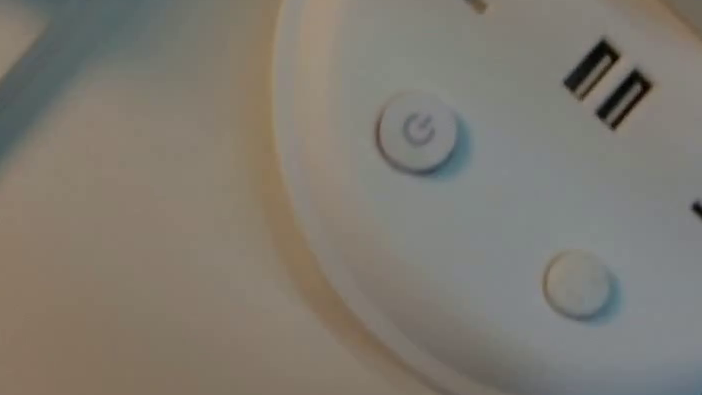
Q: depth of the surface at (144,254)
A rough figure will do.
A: 0.20 m.
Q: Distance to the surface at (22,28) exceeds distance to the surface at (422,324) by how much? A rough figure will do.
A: 0.03 m.
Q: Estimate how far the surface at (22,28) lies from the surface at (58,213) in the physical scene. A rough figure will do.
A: 0.04 m.
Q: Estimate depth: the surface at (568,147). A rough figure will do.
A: 0.17 m.
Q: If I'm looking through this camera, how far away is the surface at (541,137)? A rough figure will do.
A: 0.17 m.
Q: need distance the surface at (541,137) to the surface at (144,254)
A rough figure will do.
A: 0.09 m.
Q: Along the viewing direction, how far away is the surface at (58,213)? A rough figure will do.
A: 0.20 m.
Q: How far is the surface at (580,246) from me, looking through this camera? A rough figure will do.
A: 0.17 m.
